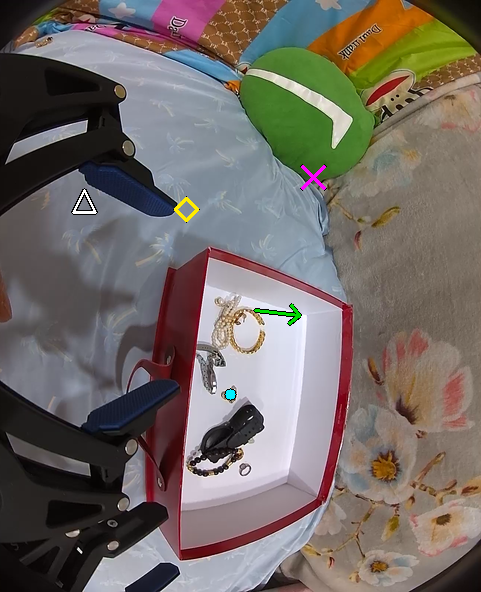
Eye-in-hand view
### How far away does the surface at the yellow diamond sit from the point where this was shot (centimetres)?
27.4 centimeters.

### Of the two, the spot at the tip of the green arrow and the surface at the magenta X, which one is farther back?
The surface at the magenta X.

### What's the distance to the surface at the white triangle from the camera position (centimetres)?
18.6 centimeters.

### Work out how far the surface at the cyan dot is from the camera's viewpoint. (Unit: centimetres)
26.9 centimeters.

